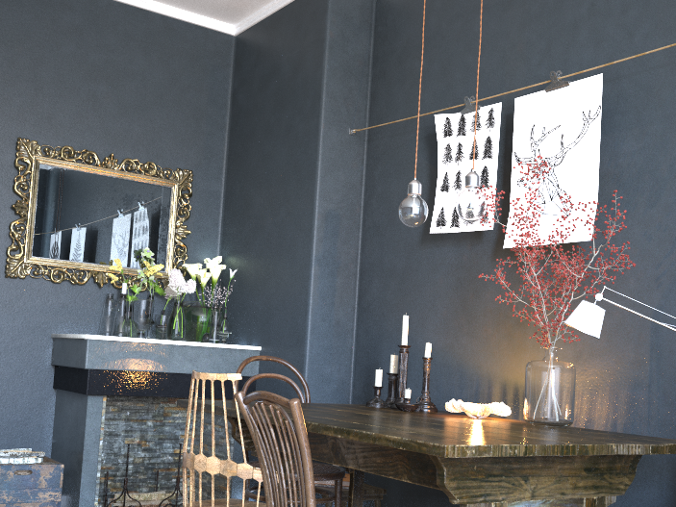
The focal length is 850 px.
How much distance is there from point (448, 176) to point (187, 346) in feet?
5.52

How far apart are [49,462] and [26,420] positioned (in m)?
0.54

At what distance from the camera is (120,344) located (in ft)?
14.3

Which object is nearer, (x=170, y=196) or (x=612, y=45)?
(x=612, y=45)

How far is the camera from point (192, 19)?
5366mm

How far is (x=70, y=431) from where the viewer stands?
14.6 feet

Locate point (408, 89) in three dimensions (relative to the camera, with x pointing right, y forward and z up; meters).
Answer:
(0.36, 4.45, 0.84)

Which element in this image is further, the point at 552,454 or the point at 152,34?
the point at 152,34

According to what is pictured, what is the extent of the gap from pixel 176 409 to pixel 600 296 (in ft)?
10.3

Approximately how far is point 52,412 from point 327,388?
61.9 inches

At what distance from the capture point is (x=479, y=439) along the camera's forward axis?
229cm

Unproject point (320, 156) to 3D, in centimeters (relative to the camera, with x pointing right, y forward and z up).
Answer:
(-9, 453, 51)

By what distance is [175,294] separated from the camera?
16.5 ft

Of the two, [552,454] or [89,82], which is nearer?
[552,454]

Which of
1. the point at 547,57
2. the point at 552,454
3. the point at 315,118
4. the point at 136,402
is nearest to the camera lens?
the point at 552,454

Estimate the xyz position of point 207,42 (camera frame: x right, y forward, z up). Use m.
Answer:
(-0.82, 5.43, 1.32)

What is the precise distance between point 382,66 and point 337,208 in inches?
31.9

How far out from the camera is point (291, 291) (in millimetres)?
4583

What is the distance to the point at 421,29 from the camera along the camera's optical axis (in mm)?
4418

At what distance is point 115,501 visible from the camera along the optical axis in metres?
4.57

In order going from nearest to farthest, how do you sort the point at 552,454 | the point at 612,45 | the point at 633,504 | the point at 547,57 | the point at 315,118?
the point at 552,454, the point at 633,504, the point at 612,45, the point at 547,57, the point at 315,118

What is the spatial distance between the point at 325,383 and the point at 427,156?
1280 millimetres

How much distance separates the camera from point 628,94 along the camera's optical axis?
328 centimetres
